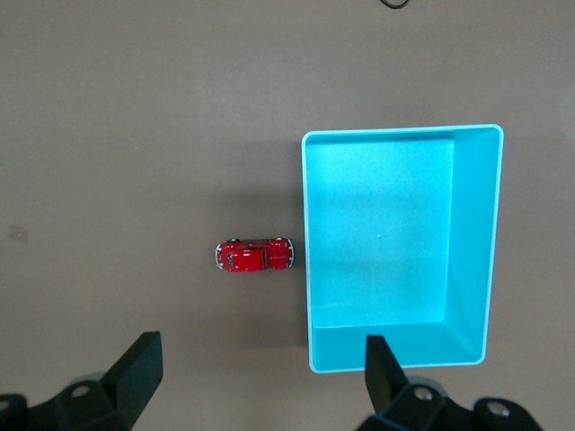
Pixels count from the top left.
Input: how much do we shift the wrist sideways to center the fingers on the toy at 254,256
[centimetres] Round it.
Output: Estimate: 4 cm to the left.
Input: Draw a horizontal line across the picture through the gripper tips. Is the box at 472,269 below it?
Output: No.
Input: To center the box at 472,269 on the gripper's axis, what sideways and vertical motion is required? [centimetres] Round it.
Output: Shift 27 cm to the right and 5 cm down.
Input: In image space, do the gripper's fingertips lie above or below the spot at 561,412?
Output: The gripper's fingertips appear above the spot at 561,412 in the picture.
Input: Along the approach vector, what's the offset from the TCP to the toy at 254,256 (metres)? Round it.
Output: 0.33 m in the pointing direction.
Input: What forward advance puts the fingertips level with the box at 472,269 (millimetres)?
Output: 311 mm along the approach axis.
